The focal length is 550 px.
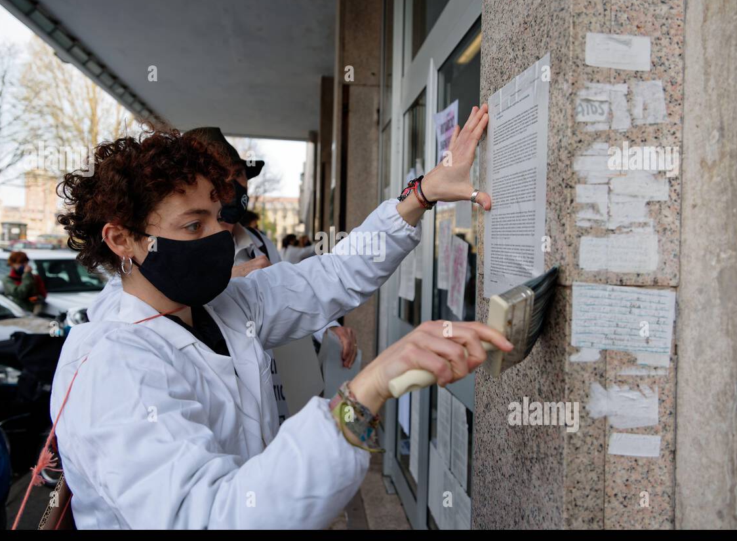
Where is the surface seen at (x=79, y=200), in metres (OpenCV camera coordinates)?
(-0.91, -0.22, 1.71)

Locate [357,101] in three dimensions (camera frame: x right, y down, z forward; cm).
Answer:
(-11, -171, 561)

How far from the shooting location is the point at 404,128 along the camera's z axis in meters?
4.15

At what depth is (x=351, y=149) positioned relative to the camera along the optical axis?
5.59m

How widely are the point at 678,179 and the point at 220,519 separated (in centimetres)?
119

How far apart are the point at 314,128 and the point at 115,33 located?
7.24 metres

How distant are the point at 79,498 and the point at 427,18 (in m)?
3.35

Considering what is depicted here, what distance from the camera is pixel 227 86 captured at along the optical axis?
11720 millimetres

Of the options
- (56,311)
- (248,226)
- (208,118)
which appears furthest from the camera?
(208,118)

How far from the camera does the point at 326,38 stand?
8.87 m

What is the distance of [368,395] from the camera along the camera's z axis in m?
1.09

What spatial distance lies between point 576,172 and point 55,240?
56.7 feet

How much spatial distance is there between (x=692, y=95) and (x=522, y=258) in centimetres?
52

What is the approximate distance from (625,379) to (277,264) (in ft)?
4.38

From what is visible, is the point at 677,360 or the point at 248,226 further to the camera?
the point at 248,226

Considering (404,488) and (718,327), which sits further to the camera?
(404,488)

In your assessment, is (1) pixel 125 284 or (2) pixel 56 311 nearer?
(1) pixel 125 284

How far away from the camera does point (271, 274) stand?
210 centimetres

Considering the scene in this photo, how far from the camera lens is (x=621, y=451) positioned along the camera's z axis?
1262 millimetres

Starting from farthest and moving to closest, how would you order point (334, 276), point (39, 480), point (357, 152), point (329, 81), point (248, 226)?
point (329, 81)
point (357, 152)
point (248, 226)
point (334, 276)
point (39, 480)

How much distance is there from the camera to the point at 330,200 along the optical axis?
25.8 ft

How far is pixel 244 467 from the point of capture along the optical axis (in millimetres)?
1062

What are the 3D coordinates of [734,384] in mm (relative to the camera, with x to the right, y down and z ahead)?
(761, 237, 1177)
